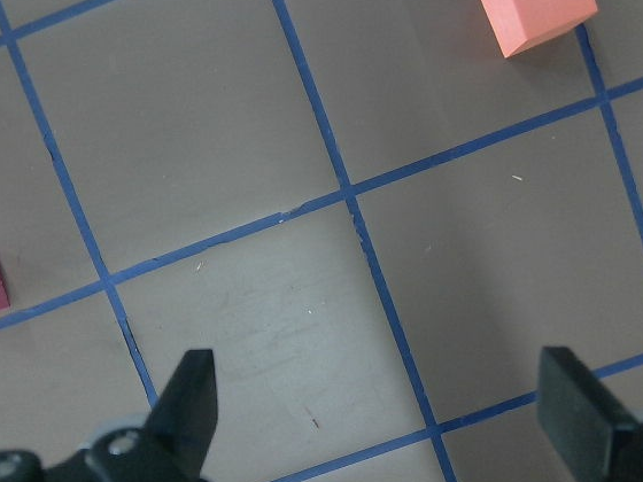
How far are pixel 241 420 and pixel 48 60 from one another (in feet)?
1.23

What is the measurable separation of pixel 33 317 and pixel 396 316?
334 mm

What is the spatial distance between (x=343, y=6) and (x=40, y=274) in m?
0.37

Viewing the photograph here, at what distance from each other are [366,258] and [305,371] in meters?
0.12

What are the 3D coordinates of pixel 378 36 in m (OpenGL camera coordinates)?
(0.051, 0.185, -0.476)

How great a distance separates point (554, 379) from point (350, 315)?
1.179ft

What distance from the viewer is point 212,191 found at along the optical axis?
48.7cm

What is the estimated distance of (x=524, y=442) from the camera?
48.0 cm

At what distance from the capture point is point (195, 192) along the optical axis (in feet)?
1.60

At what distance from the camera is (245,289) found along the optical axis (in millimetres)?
488

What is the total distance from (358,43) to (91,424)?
42.7 centimetres

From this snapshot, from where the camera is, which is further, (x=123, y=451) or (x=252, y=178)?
(x=252, y=178)

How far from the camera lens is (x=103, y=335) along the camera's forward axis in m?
0.49

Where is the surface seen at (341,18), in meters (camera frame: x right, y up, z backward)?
(0.018, 0.200, -0.476)

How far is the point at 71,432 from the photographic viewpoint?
50.0 centimetres

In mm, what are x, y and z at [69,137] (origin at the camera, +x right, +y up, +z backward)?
(-231, 95, -491)

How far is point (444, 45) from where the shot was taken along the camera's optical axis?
476 mm

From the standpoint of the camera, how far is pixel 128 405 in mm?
497

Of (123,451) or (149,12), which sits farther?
(149,12)

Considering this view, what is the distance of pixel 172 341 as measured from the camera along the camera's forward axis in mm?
493
